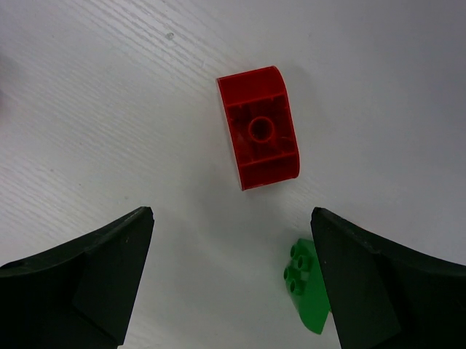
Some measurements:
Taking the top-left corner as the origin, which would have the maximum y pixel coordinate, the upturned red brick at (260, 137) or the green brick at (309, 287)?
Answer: The green brick
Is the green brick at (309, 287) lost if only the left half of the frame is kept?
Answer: Yes
